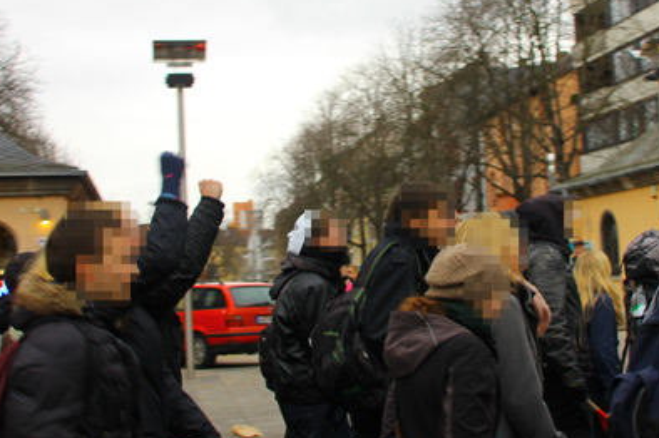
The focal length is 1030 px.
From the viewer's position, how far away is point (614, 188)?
2925 centimetres

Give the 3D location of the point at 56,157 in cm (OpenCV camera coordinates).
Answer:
(-1569, -354, 5990)

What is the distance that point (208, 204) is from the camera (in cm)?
442

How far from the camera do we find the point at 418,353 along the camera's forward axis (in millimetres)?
3539

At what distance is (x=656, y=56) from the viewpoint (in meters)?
17.8

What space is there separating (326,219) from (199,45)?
39.4ft

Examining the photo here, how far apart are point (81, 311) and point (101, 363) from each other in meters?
0.19

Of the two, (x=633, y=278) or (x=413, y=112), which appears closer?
(x=633, y=278)

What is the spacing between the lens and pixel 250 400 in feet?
50.2

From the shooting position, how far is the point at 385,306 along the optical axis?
14.4 ft

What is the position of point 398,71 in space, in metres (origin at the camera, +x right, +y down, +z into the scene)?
(2.93, -6.23, 43.06)

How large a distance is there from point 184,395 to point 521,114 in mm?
30182

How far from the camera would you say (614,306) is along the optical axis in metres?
6.79

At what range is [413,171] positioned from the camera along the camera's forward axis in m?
38.5

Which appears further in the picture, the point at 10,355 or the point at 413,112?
the point at 413,112

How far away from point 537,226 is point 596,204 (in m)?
25.7

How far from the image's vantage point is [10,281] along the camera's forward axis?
568cm

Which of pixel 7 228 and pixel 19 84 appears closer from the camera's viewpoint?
pixel 7 228

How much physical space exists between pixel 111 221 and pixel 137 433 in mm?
676

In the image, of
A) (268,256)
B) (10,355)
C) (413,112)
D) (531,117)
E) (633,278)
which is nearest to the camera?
(10,355)

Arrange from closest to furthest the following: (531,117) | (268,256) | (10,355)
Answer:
1. (10,355)
2. (531,117)
3. (268,256)

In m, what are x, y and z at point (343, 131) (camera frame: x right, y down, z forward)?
(0.68, -4.12, 48.18)

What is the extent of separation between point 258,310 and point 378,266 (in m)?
19.4
